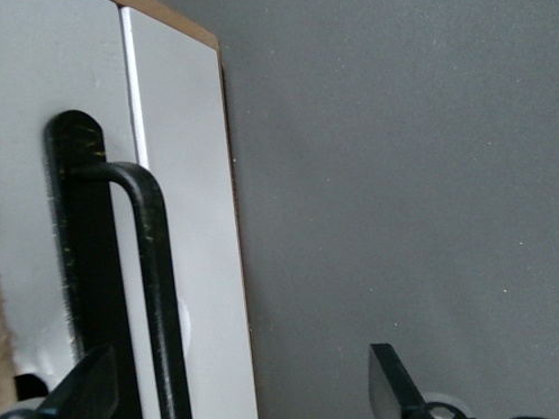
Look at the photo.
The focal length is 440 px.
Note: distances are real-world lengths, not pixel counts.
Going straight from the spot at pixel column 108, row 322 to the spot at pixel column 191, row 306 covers 0.067 m.
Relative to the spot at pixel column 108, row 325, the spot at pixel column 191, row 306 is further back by 0.063 m.
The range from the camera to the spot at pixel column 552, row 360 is 0.277 m.
